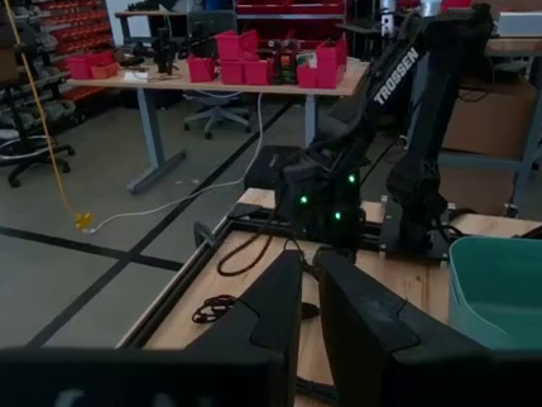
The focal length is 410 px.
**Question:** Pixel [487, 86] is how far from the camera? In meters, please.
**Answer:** 2.205

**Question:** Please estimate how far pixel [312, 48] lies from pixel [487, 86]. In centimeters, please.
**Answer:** 99.8

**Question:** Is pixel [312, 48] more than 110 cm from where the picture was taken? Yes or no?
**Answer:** Yes.

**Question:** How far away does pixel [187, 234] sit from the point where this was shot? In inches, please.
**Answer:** 98.4

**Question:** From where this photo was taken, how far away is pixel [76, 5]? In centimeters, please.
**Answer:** 458.6

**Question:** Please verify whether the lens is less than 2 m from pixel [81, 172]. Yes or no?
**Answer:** No.

